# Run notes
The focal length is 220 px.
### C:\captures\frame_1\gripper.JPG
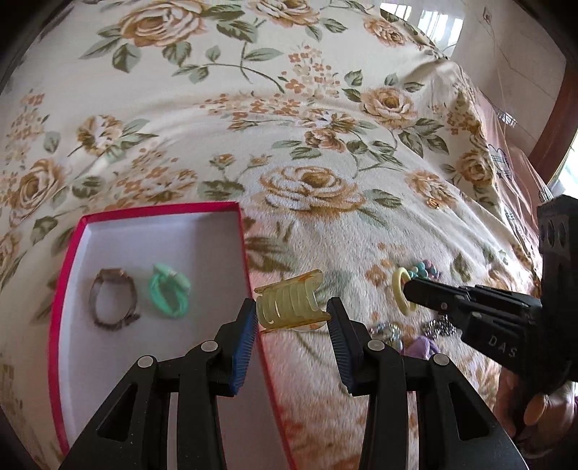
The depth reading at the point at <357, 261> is 24.9 centimeters.
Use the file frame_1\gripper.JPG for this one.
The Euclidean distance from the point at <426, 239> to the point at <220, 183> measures 30.4 centimeters.
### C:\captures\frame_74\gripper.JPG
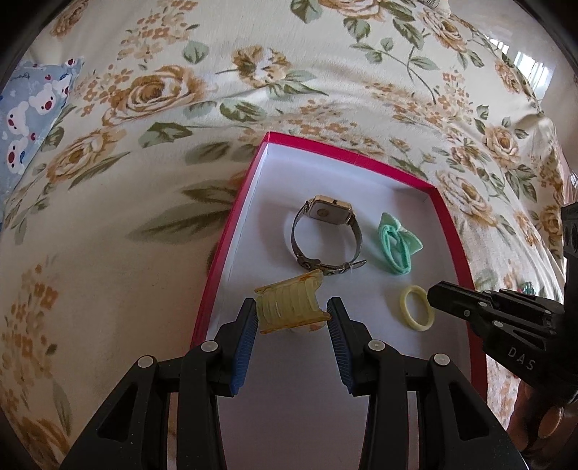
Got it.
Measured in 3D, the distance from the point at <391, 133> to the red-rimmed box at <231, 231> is 32.1 centimeters.
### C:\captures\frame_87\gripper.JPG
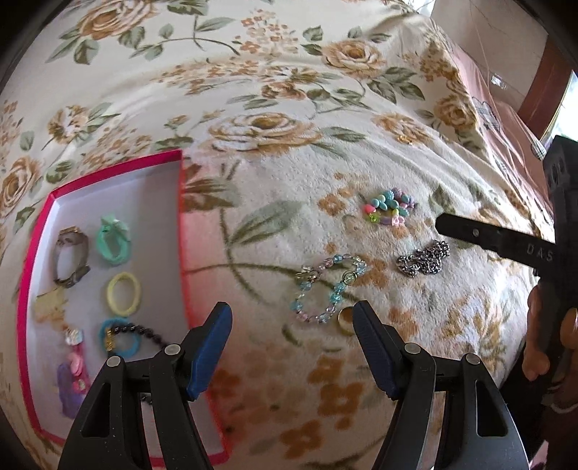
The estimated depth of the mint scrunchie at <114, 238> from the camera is 15.9 centimeters.
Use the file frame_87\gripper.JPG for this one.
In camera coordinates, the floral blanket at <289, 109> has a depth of 31.1 centimeters.
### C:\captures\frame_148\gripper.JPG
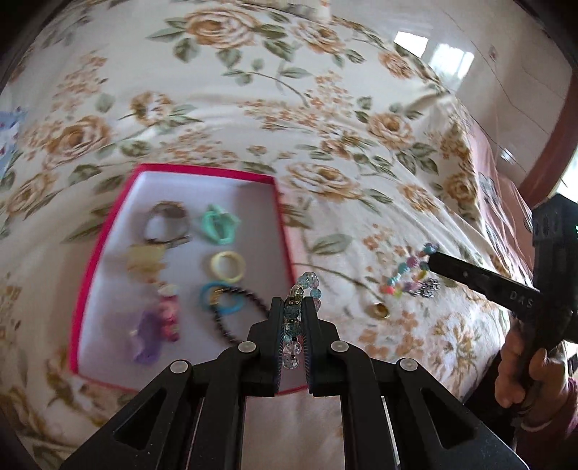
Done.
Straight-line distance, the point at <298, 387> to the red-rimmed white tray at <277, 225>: 20.0 centimeters.
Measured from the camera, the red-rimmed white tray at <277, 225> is 29.3 centimeters away.
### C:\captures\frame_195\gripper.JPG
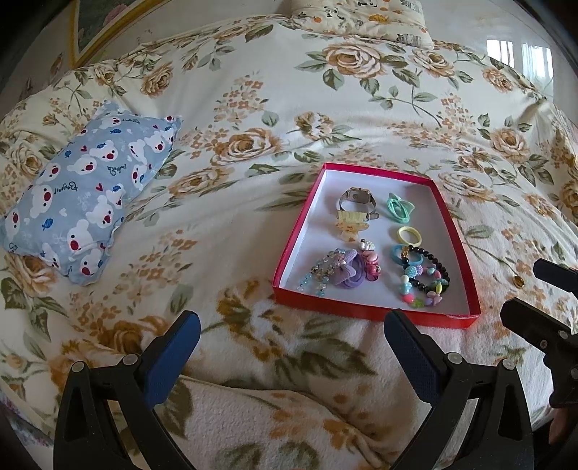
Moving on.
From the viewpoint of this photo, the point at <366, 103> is 48.5 centimeters away.
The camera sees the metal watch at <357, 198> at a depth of 33.8 centimeters.
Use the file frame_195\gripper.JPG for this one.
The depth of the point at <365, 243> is 26.2 centimeters.
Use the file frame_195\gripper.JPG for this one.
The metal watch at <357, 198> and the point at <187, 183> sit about 39.9 centimeters from each other.
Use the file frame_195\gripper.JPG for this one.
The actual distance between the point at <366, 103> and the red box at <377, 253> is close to 46.3 centimeters.
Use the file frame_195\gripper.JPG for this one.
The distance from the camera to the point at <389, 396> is 14.8 centimeters.
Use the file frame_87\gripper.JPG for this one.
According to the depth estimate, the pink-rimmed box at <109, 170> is 18.5 centimeters from the camera.
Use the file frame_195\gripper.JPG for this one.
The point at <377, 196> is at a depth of 35.1 centimeters.
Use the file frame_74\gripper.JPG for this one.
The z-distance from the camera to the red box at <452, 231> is 19.4 centimeters.
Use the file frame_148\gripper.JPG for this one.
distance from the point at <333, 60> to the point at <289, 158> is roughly 35.3 centimeters
